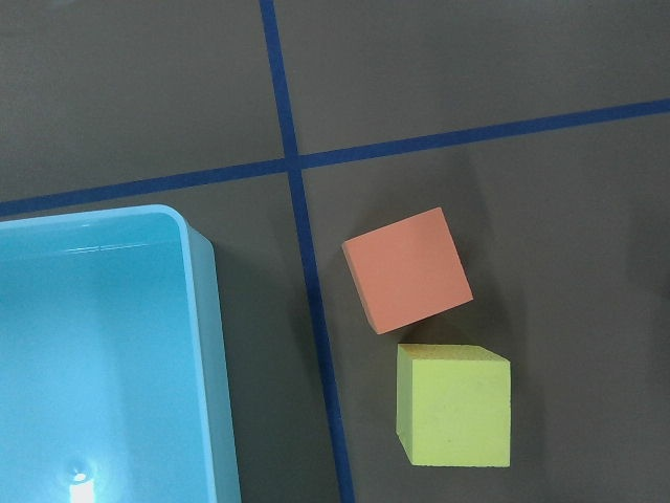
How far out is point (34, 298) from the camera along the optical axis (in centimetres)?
34.5

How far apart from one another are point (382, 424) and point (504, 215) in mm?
177

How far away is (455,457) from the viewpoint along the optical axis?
297 mm

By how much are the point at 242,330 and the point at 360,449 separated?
0.12 metres

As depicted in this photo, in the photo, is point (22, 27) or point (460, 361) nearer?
point (460, 361)

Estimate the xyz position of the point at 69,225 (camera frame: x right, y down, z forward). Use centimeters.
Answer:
(-14.1, -1.5, 25.8)

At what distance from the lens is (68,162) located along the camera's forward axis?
0.35m

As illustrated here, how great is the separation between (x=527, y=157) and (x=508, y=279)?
91 millimetres

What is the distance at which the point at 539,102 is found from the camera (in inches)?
14.17

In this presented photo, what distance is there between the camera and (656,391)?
0.36 metres

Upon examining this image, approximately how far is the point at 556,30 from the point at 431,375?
0.27 meters

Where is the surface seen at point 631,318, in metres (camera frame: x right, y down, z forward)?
(0.220, 0.048, 0.360)

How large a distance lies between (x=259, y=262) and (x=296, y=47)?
6.26 inches

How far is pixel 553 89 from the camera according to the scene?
0.36 m

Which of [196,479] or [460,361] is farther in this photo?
[196,479]

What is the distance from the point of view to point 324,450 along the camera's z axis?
35.3 cm

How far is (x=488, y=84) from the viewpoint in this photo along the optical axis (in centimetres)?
35.9

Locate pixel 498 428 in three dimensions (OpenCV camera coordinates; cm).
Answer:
(10.0, 10.7, 29.7)

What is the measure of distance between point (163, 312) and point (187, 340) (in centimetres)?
2.6

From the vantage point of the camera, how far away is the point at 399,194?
35.6 cm

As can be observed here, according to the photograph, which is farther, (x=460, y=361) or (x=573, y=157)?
(x=573, y=157)
